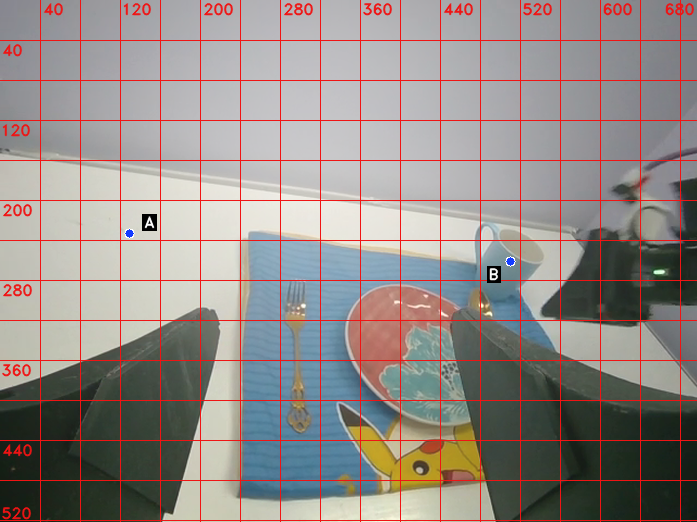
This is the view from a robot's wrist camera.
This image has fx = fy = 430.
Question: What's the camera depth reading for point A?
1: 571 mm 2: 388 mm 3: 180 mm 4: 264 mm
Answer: 1

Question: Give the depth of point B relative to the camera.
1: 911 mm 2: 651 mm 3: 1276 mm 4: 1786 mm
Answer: 2

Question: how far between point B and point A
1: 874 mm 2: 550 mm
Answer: 2

